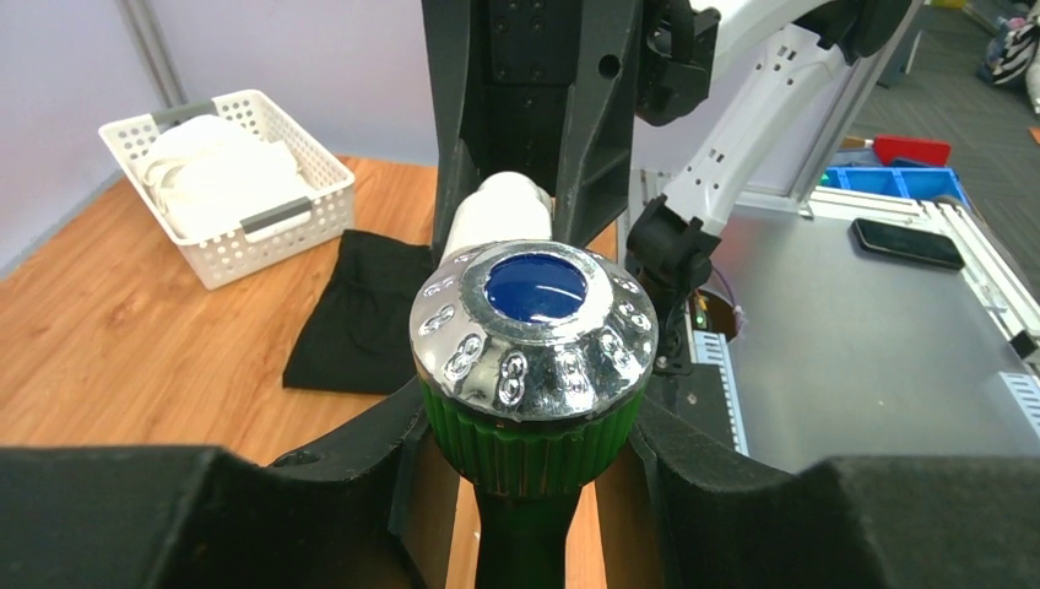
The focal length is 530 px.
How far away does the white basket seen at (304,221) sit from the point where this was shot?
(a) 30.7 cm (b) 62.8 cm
b
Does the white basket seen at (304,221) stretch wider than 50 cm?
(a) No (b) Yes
a
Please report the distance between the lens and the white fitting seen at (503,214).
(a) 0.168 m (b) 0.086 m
a
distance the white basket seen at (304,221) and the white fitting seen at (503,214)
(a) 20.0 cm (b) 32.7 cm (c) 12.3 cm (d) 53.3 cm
d
